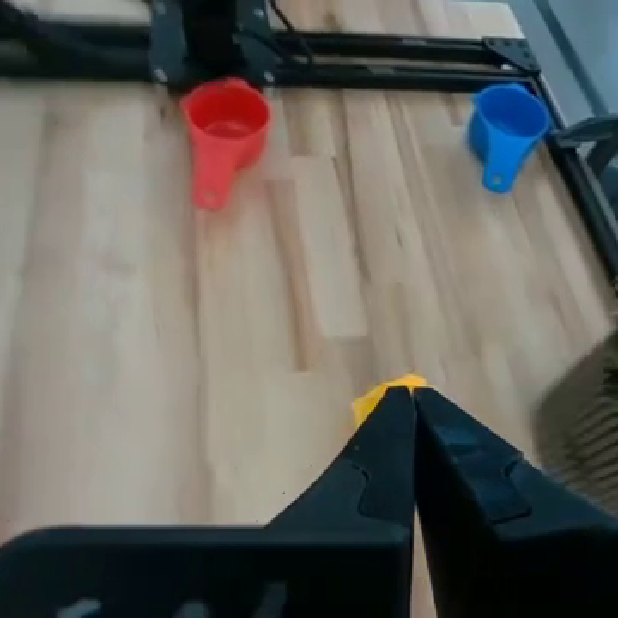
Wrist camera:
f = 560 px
> Tell me how wide the red cup at (227, 117) is. In centimeters, please. No need to be exact.
6 cm
> How much distance lies between the blue cup at (510, 119) and the red cup at (227, 117), point to point (centimeters)? No need to be exact.
30 cm
